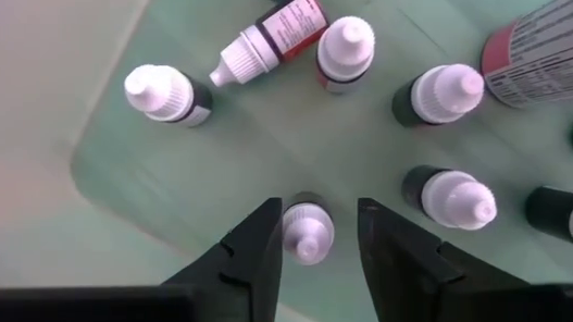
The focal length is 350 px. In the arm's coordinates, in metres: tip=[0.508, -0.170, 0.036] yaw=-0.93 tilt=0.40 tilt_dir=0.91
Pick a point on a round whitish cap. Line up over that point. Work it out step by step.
Round whitish cap: pixel (309, 226)
Where the gripper would land: (322, 208)
Offset right in the picture ≈ -0.004 m
Offset up in the picture ≈ -0.005 m
Picture right, in the arm's axes = (cos(yaw), sin(yaw)) = (cos(-0.93), sin(-0.93)) = (0.598, -0.802)
Picture up, in the arm's axes = (-sin(yaw), cos(yaw)) = (0.802, 0.598)
Move = offset right · picture right + offset up · picture up = -0.004 · (0.598, -0.802) + (-0.005) · (0.802, 0.598) = (-0.006, 0.000) m
New position = tip + move = (0.508, -0.170) + (-0.006, 0.000) = (0.502, -0.170) m
Length of the move = √((-0.006)² + 0.000²) = 0.006 m
Lined up to begin with (within 0.02 m)? 0.006 < 0.02, so yes
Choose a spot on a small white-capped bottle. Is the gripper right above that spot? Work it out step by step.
Small white-capped bottle: pixel (173, 100)
Where the gripper would land: (322, 208)
Offset right in the picture ≈ -0.046 m
Offset up in the picture ≈ 0.035 m
Picture right, in the arm's axes = (cos(yaw), sin(yaw)) = (cos(-0.93), sin(-0.93)) = (0.598, -0.802)
Picture up, in the arm's axes = (-sin(yaw), cos(yaw)) = (0.802, 0.598)
Move = offset right · picture right + offset up · picture up = -0.046 · (0.598, -0.802) + 0.035 · (0.802, 0.598) = (0.001, 0.058) m
New position = tip + move = (0.508, -0.170) + (0.001, 0.058) = (0.509, -0.112) m
Length of the move = √(0.001² + 0.058²) = 0.058 m
Lined up (within 0.02 m)? 0.058 ≥ 0.02, so no
